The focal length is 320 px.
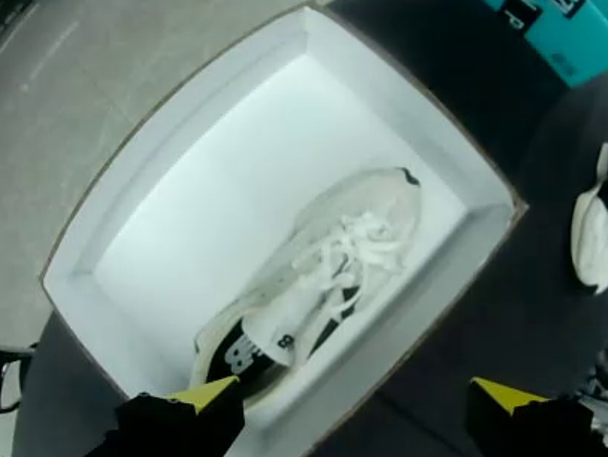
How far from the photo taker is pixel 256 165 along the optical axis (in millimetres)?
338

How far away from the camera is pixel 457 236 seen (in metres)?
0.316

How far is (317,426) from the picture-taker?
0.236 meters

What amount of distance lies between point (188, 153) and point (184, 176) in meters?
0.028

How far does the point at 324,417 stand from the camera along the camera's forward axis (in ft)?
0.789

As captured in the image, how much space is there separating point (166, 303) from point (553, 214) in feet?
1.685

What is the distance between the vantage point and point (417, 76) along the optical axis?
35.2 centimetres

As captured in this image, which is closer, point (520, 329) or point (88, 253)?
point (88, 253)

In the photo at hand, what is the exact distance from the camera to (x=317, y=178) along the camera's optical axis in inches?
13.31

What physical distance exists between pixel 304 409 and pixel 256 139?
29.3 centimetres

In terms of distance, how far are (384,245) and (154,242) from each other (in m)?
0.248

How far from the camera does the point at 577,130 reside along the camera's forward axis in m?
0.355

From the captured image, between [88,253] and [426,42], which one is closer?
[88,253]

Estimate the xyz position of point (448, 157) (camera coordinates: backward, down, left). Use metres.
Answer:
(-0.293, -0.076, -0.145)

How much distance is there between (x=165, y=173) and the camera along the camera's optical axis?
13.13 inches

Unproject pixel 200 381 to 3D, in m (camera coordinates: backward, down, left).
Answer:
(-0.225, 0.119, 0.088)

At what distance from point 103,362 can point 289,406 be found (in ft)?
0.678

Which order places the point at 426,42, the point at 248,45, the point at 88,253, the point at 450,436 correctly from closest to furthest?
the point at 248,45 → the point at 88,253 → the point at 450,436 → the point at 426,42

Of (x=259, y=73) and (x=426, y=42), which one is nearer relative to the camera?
(x=259, y=73)

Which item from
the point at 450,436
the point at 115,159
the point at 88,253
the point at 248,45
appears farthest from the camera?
the point at 450,436

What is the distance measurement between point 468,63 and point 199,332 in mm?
486

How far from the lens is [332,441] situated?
31.5cm

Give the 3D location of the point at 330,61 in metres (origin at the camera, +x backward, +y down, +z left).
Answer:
(-0.327, -0.192, -0.023)
